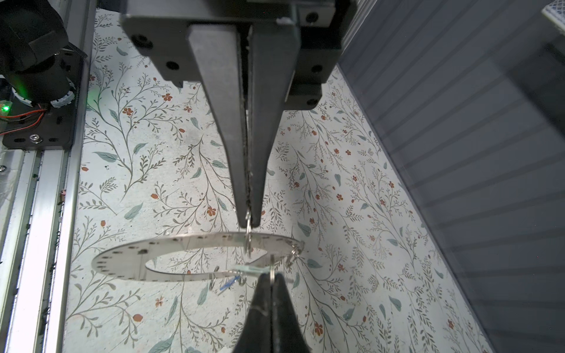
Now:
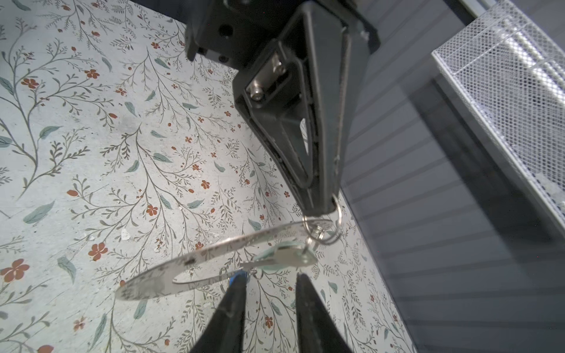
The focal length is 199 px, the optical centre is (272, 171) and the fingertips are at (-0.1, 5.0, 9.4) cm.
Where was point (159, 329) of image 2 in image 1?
[217, 317]
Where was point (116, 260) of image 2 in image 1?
[184, 253]
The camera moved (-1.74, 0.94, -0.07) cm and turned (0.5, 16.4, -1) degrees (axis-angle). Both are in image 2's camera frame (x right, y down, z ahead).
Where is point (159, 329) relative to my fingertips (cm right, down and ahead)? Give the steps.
Same point in image 1: (217, 317)
Lens distortion: small
With the camera's turn undone = (217, 317) rotated by (-0.5, -16.4, 1) degrees = (145, 338)
Shift in x = 145 - 159 = -14 px
Pixels from centre = 145 - 272 = -127 px
Depth = (focal length * move right - pixels from centre * move ahead) / shift = (199 * (-1.74) - (-127) * (-0.07)) / (-14) = (-346.26 - 8.89) / (-14) = -355.15 / (-14) = 25.4 cm
Right of the camera: about -14.4 cm
Down from the camera: about 18.9 cm
From the fingertips = (right, down, depth) - fingertips = (-14.4, 18.9, 25.4) - (-0.1, 5.0, 9.4) = (-14.3, 13.9, 16.0) cm
Would the fingertips close on that exact spot? no
